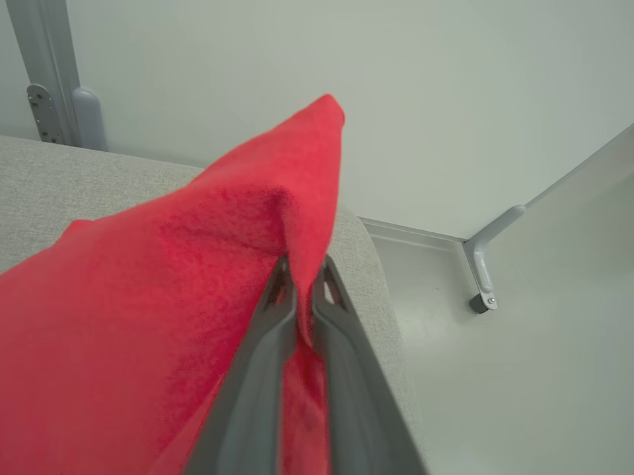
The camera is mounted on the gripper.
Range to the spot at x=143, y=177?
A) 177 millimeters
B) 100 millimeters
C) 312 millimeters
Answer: C
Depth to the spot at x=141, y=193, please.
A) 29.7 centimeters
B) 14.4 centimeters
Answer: A
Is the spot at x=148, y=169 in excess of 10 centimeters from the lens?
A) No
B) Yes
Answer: B
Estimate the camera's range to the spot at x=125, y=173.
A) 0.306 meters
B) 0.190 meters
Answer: A
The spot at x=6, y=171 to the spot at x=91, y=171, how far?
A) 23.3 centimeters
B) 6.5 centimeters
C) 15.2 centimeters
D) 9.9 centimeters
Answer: B
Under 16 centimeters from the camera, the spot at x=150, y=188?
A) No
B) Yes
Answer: A
